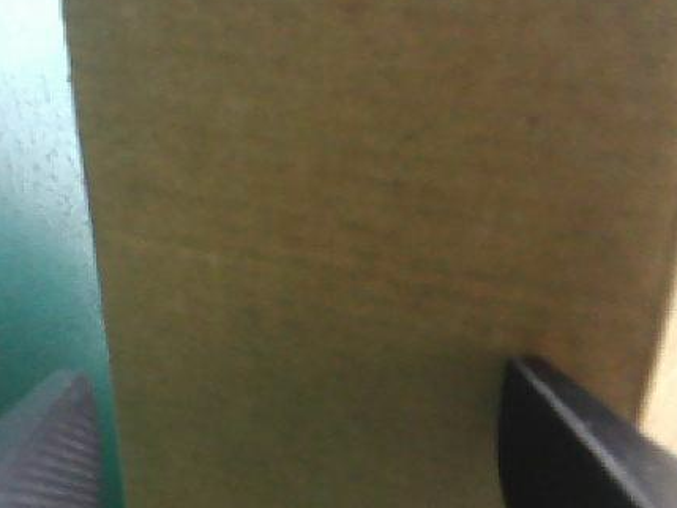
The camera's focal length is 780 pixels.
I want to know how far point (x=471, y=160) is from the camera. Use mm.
Somewhere near 115 mm.
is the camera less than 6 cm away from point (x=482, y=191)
nope
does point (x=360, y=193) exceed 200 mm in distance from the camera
nope
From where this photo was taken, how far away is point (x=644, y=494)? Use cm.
About 8.3 cm from the camera.
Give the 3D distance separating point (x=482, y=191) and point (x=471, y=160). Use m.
That's roughly 0.005 m.
